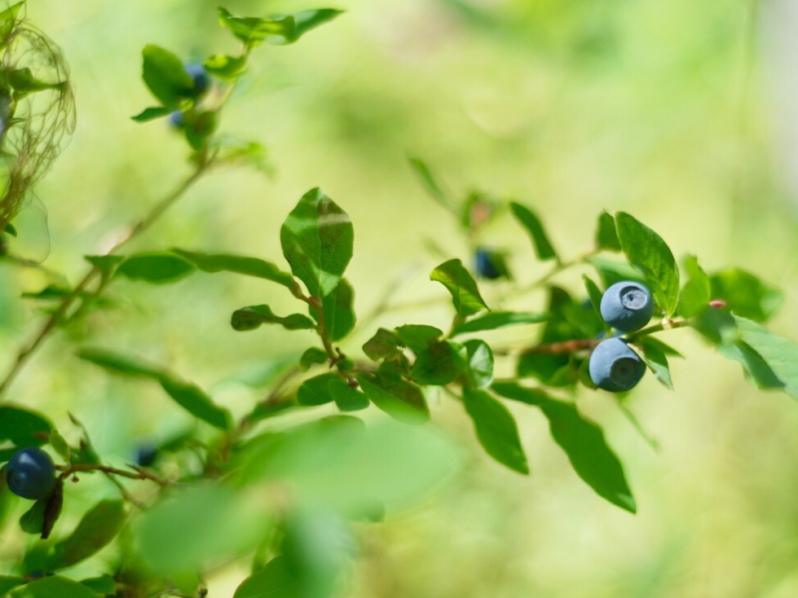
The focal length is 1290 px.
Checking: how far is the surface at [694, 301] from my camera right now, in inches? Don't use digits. Eight inches.
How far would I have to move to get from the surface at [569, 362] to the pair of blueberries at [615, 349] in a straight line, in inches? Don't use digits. One inch.
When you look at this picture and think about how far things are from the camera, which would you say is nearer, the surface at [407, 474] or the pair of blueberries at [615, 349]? The surface at [407, 474].
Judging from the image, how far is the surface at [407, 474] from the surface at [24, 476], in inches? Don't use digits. Three inches.
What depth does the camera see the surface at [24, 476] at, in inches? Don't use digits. Eight inches.
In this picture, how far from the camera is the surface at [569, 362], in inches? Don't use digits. Nine inches.
